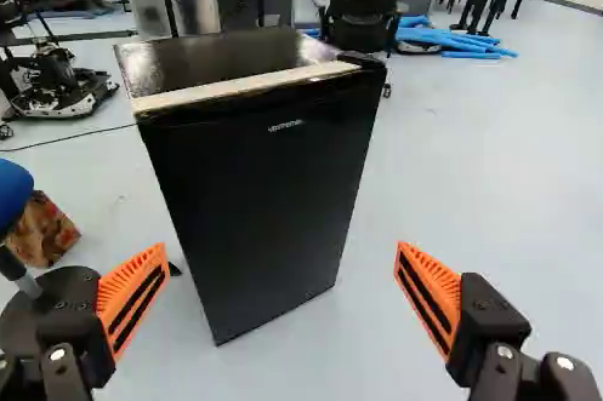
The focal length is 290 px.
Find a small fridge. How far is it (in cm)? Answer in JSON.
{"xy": [260, 176], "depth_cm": 54.8}
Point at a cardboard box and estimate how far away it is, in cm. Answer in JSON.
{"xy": [41, 230], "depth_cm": 105.0}
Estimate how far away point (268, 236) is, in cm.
67.7
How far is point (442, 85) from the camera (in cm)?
250.6
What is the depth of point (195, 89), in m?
0.476
